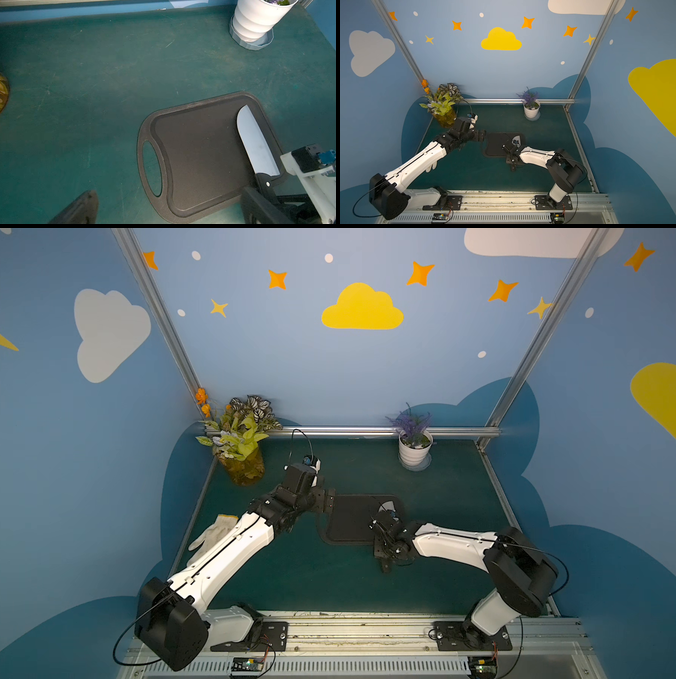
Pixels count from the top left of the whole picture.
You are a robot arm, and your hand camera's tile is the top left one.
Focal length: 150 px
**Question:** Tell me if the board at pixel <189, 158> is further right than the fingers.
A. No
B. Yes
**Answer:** B

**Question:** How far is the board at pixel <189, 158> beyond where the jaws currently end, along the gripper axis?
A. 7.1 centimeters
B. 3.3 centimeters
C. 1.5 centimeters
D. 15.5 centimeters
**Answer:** D

